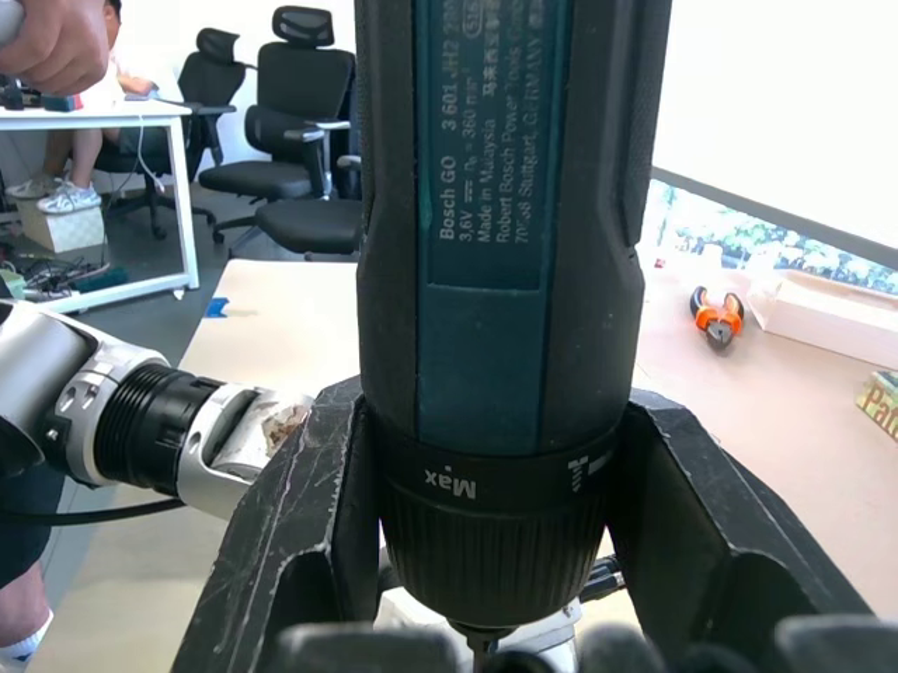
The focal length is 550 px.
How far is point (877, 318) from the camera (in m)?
0.535
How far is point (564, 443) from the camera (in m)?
0.070
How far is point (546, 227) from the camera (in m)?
0.060
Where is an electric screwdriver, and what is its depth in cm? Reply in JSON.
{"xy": [510, 126], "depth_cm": 5.8}
